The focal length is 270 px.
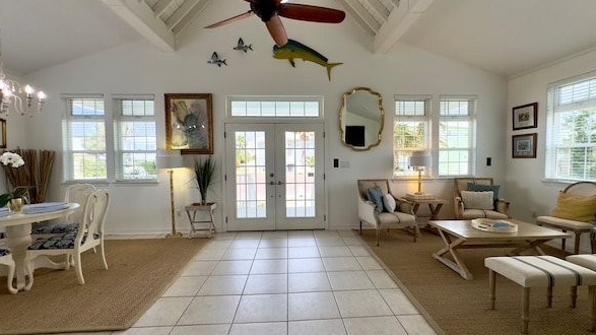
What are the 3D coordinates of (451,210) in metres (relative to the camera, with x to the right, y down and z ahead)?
(2.90, 0.82, 4.95)

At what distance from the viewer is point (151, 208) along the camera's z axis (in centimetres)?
476

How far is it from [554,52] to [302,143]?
4.00 meters

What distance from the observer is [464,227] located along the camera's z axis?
3071 mm

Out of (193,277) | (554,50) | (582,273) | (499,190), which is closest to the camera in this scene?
(582,273)

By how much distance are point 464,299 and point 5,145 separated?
6.53 meters

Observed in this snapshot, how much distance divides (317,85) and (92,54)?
388 centimetres

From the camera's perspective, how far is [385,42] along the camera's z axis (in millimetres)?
4291

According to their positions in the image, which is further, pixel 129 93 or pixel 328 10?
pixel 129 93

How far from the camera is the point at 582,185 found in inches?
140

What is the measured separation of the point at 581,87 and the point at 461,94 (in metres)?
1.56

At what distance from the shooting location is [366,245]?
397 centimetres

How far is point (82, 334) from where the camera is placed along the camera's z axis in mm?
2062

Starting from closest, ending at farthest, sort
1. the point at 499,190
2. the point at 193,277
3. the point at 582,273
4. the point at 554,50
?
the point at 582,273 < the point at 193,277 < the point at 554,50 < the point at 499,190

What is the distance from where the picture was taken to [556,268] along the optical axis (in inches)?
76.1

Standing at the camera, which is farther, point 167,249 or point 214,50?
point 214,50

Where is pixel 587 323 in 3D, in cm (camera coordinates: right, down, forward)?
(225, 121, 200)

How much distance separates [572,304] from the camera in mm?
2215

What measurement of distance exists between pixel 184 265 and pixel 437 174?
4459 millimetres

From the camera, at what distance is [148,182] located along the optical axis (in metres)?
4.73

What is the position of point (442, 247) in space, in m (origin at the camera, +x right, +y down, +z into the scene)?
(2.10, 1.16, 3.81)

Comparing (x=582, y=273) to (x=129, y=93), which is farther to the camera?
(x=129, y=93)

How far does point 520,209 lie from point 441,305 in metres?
3.54
